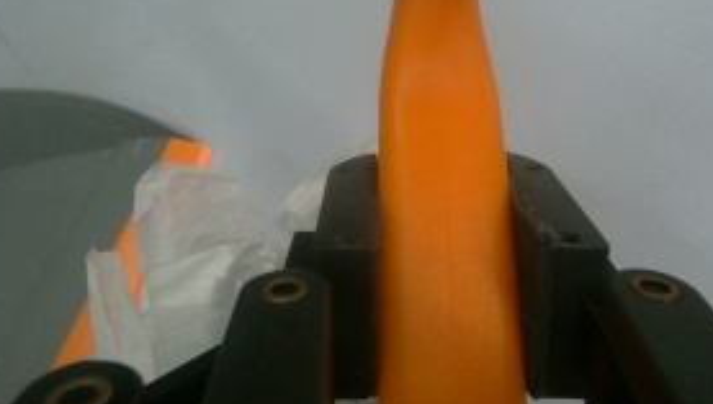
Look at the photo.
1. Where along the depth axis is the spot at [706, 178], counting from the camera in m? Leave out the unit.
0.173
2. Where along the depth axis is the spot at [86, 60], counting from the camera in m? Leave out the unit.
0.264
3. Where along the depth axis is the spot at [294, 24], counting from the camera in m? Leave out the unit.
0.249
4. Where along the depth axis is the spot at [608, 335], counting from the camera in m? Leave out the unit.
0.069
